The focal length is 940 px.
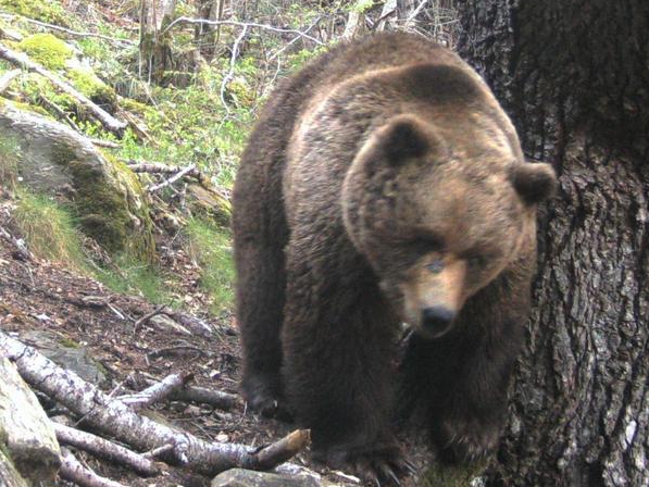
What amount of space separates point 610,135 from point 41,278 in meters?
3.58

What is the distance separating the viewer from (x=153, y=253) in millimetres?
7404

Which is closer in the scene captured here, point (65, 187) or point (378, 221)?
point (378, 221)

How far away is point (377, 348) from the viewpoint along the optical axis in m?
4.25

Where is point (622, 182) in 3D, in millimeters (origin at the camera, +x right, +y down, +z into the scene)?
(1350, -279, 4321)

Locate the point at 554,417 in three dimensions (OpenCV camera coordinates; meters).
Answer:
(1.06, 0.80, 4.38)

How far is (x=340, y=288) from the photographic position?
406 cm

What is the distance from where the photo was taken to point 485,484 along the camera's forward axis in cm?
448

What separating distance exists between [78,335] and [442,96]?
254 cm

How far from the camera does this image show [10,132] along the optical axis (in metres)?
6.87

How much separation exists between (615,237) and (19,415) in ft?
8.95

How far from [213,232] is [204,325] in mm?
1775

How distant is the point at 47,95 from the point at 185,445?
18.7 feet

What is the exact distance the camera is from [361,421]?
13.9ft

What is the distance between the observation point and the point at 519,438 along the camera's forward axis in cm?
446

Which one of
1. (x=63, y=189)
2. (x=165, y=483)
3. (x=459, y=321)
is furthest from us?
(x=63, y=189)

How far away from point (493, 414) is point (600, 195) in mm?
1118

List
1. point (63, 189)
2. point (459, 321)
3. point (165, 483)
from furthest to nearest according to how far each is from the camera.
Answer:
point (63, 189) → point (459, 321) → point (165, 483)

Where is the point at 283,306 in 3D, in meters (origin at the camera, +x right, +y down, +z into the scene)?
(-0.23, 0.35, 5.18)

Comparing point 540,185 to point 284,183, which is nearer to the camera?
point 540,185

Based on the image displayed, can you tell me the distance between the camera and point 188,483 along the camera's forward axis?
11.5 ft

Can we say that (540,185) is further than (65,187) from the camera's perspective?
No

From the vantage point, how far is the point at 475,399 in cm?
430
